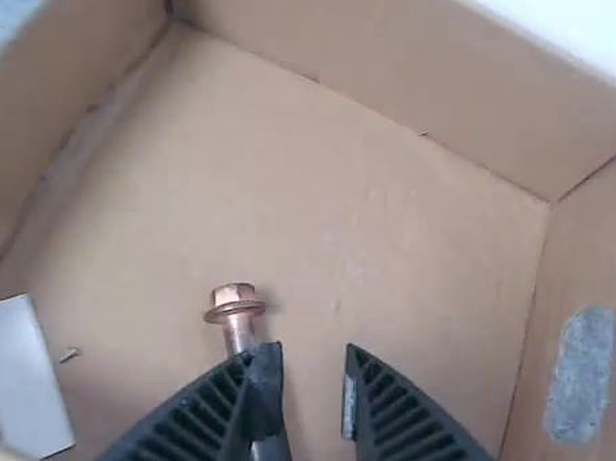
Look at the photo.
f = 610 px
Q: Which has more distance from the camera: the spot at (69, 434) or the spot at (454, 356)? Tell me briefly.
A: Looks like the spot at (454, 356).
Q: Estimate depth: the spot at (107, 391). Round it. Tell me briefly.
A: I'd say 19 centimeters.
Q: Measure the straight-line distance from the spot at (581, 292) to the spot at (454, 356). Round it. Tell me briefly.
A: Close to 5 centimeters.
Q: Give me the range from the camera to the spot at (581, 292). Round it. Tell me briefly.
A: About 22 centimeters.
